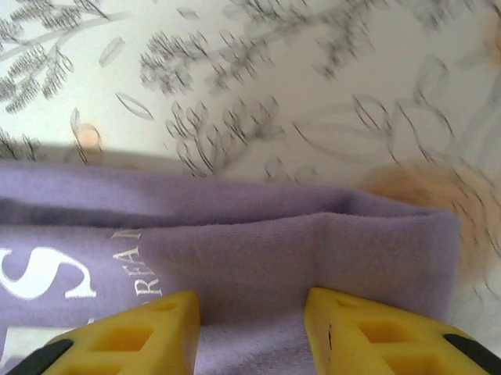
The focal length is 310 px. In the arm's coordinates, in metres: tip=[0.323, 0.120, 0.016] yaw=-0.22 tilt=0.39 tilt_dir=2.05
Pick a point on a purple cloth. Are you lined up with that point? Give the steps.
Purple cloth: at (251, 245)
Spot straight below the gripper: (256, 303)
Gap right in the picture ≈ 0.000 m
Gap up in the picture ≈ 0.020 m
Picture right, in the arm's axes = (cos(yaw), sin(yaw)) = (cos(-0.22), sin(-0.22)) = (0.976, -0.218)
Picture up, in the arm's axes = (-sin(yaw), cos(yaw)) = (0.218, 0.976)
Move = gap right * picture right + gap up * picture up = 0.000 * (0.976, -0.218) + 0.020 * (0.218, 0.976) = (0.004, 0.020) m
Goal = tip + move = (0.323, 0.120) + (0.004, 0.020) = (0.327, 0.140) m
Length of the move = sqrt(0.004^2 + 0.020^2) = 0.02040 m
Lined up (within 0.02 m)? 0.02040 >= 0.02, so no
